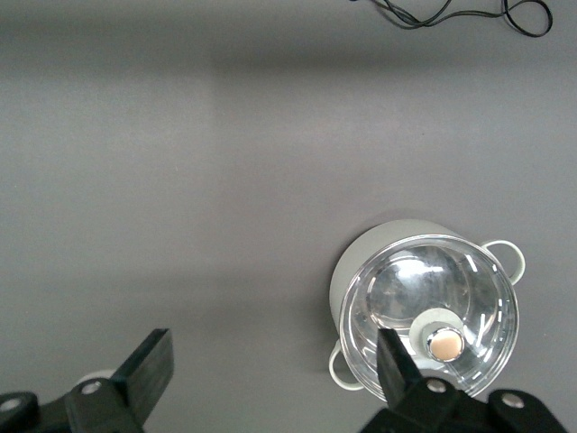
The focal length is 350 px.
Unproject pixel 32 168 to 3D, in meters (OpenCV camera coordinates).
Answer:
(-0.427, -0.082, 0.571)

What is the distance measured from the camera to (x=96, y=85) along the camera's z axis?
553 millimetres

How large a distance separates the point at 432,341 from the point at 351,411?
30.5cm

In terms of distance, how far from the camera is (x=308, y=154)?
565mm

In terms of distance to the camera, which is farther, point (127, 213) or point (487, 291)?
point (127, 213)

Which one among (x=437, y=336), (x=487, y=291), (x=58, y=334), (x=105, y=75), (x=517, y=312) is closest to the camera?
(x=437, y=336)

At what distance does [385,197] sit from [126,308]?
481mm

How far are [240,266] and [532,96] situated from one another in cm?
54.5

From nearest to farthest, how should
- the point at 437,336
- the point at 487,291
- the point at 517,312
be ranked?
the point at 437,336, the point at 517,312, the point at 487,291

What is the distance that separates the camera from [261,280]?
593 mm

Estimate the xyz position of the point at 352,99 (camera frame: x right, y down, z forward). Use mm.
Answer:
(97, -188, 553)

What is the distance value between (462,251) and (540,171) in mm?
224

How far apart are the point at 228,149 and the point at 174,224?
0.154 meters

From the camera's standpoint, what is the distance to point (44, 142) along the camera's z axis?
565 millimetres

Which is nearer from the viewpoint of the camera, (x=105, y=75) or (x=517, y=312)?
(x=517, y=312)

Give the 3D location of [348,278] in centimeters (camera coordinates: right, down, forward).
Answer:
(8.1, 8.5, 49.0)

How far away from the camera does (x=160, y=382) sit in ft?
0.453

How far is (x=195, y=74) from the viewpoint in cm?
55.0

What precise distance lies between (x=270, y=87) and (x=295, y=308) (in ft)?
1.200

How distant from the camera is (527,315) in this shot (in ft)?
1.955

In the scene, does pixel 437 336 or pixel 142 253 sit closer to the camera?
pixel 437 336

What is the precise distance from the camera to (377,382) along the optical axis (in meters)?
0.473

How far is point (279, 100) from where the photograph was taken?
0.554 metres
